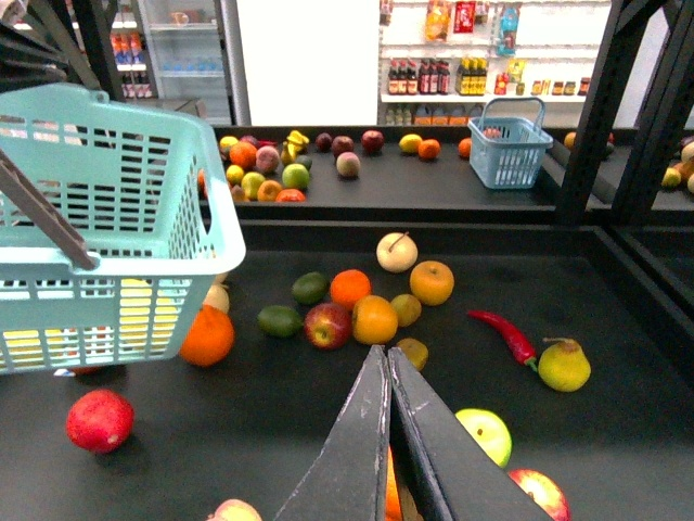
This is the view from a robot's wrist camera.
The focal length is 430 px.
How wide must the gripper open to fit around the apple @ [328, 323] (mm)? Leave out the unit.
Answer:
80
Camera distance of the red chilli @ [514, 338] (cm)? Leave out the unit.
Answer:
74.0
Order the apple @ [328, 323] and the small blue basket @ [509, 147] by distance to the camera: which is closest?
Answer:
apple
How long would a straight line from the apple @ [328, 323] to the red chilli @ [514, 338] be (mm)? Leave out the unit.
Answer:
321
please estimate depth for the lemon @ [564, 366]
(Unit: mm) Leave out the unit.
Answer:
644
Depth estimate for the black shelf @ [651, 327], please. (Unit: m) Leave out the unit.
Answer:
0.776
